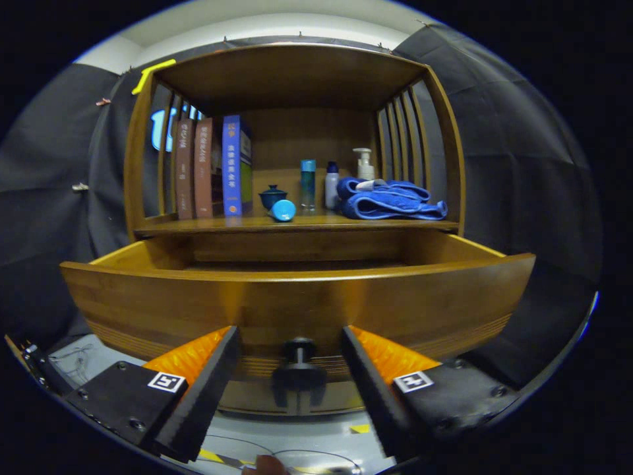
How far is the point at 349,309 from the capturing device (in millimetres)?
132

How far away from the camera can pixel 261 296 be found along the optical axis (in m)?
0.124

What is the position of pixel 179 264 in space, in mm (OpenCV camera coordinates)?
(-274, 60, 367)

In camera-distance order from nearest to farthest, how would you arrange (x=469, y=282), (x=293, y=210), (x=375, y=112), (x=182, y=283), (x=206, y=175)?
(x=182, y=283), (x=469, y=282), (x=293, y=210), (x=206, y=175), (x=375, y=112)

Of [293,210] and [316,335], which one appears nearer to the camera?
[316,335]

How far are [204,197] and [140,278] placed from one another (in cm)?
35.7

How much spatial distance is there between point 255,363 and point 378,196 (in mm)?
305

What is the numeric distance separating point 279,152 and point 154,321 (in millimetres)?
570

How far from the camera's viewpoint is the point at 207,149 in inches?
15.42

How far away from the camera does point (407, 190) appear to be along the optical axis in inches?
13.71

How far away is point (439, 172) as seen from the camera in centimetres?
80.5

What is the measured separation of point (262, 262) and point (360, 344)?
365 mm

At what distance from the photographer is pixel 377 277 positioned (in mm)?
128

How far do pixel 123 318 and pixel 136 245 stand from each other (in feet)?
0.541

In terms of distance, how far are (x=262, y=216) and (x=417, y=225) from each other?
0.276 m

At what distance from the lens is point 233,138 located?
402 millimetres

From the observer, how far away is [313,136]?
0.568 metres

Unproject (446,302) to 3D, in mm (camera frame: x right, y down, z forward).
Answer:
(105, 57, 141)

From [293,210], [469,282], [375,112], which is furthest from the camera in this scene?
[375,112]

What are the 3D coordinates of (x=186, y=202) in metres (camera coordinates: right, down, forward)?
(-0.273, -0.090, 0.396)

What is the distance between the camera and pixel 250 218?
36.3 cm

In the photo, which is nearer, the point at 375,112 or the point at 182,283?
the point at 182,283

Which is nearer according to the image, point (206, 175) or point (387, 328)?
point (387, 328)
